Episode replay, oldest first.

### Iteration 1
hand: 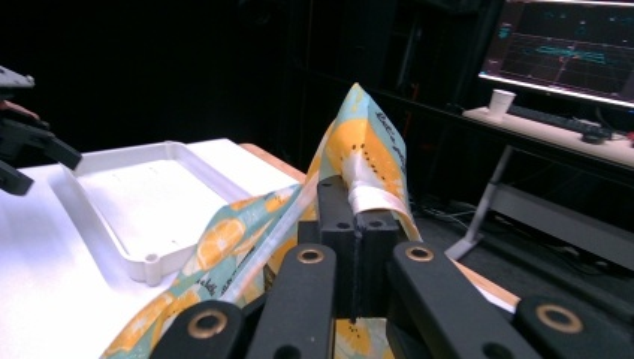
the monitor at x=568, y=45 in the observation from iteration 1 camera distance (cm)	129
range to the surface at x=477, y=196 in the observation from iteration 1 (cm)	200

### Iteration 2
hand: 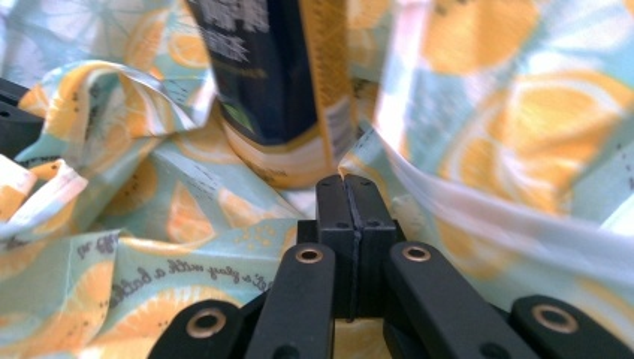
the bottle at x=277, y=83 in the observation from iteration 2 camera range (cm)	10
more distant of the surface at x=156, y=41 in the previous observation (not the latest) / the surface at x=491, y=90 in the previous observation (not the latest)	surface at x=491, y=90 in the previous observation (not the latest)
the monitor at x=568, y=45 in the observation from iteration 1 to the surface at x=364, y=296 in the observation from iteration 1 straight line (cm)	166
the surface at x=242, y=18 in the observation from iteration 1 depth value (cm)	142
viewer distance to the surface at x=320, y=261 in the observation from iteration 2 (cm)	7
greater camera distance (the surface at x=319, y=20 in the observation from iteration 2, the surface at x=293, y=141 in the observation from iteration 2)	surface at x=293, y=141 in the observation from iteration 2
